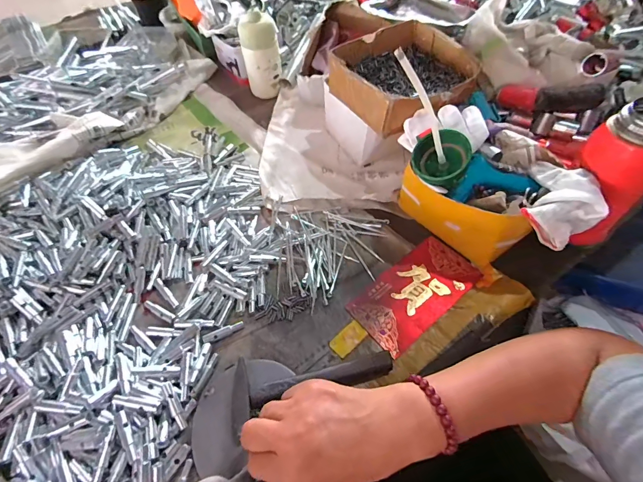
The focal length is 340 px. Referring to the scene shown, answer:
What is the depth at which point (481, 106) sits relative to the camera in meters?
0.558

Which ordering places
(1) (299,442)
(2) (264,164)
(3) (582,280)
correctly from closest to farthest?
(1) (299,442)
(2) (264,164)
(3) (582,280)

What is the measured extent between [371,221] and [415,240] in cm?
6.9

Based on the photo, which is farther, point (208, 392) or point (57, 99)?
point (57, 99)

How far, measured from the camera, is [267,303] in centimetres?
44.4

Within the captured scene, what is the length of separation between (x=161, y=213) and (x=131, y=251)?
0.069 meters

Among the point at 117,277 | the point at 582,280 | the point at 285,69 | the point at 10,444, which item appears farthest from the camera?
the point at 582,280

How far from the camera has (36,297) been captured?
1.444 feet

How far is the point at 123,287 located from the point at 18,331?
126 millimetres

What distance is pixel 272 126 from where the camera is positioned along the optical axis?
0.637 metres

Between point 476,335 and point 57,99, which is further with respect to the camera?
point 57,99

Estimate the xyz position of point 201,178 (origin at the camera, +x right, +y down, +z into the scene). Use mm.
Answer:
(-197, -102, 550)

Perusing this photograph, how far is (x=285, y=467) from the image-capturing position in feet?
0.854

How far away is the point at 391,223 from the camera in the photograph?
50.4 centimetres

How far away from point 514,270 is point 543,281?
0.252 ft

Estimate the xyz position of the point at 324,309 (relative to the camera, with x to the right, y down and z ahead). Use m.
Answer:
(0.003, 0.086, 0.432)

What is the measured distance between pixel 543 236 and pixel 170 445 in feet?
1.499

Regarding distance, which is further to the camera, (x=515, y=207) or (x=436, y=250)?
(x=436, y=250)

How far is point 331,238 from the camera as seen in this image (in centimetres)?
48.8

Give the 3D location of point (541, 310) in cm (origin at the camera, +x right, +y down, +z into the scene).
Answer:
(59.1, 18.6, 92.6)

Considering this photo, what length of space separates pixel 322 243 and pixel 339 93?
8.97 inches

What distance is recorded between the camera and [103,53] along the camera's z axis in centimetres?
69.0

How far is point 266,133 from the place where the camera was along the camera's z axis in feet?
2.062
